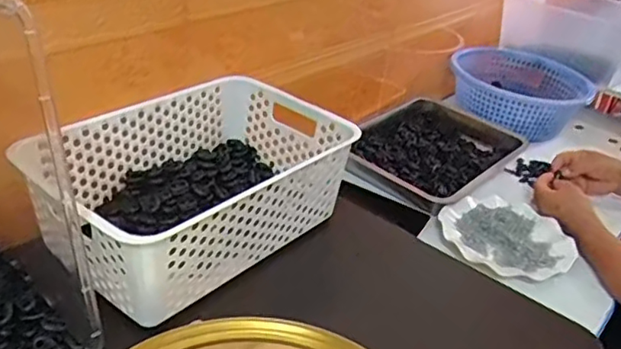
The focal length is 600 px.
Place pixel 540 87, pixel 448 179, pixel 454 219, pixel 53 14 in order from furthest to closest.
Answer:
pixel 540 87
pixel 448 179
pixel 454 219
pixel 53 14

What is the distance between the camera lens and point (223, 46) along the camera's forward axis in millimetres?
750

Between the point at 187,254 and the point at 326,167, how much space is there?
0.618ft

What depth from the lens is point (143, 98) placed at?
0.668m

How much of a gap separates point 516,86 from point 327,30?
612 millimetres

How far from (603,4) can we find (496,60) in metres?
0.391

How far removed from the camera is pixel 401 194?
3.057 feet

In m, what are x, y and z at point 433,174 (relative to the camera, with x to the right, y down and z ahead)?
(0.205, -0.001, 0.998)

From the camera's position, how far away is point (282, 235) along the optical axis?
0.632 metres

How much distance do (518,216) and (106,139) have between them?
605 mm

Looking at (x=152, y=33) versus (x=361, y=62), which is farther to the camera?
(x=361, y=62)

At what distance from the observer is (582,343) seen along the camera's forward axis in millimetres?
602

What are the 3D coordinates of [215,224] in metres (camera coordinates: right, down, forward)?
(-0.082, 0.043, 0.518)

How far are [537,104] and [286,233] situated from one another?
2.271ft

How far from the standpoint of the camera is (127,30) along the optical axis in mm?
612

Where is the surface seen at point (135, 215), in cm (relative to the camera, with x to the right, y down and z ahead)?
(-18.5, 4.3, 63.4)

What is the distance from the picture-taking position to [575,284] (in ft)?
2.684

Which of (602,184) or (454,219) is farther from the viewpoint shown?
(602,184)

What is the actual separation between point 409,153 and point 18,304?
2.362 ft

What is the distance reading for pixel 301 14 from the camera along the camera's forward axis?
182.4cm

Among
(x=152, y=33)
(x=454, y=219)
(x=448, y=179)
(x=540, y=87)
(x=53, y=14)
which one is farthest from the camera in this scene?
(x=540, y=87)

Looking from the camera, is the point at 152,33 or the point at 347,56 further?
the point at 347,56

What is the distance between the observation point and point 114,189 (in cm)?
66.0
